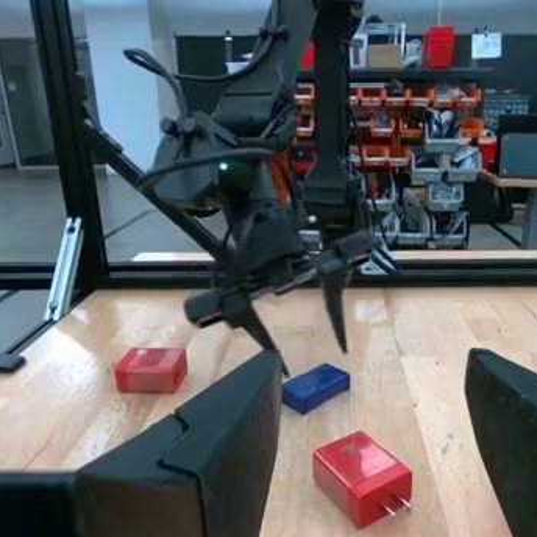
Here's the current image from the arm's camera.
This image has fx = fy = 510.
How wide is the red plug charger located at (x=361, y=476), for grasping purposes (cm)? 6.2 cm
Please tell me the depth of the red plug charger located at (x=361, y=476) as seen from the camera. In cm, please. 32.9 cm
